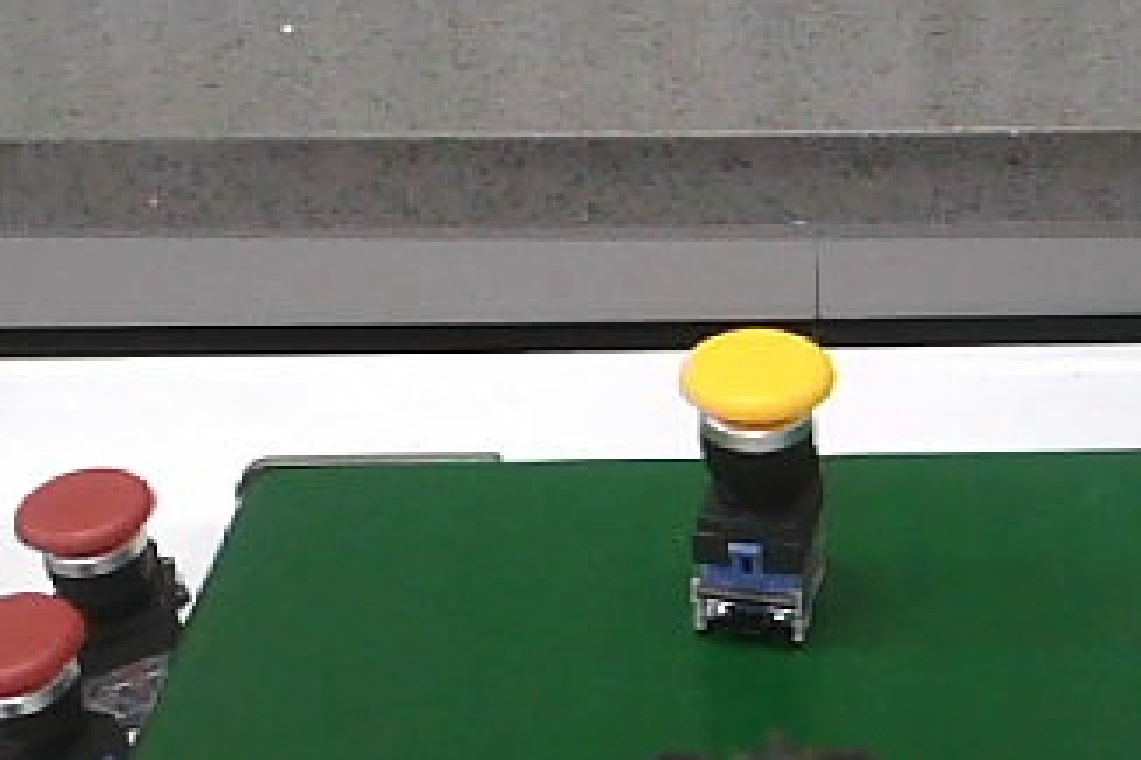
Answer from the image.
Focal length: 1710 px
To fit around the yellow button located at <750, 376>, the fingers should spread 0.036 m.
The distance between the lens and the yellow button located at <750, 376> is 0.414 m.
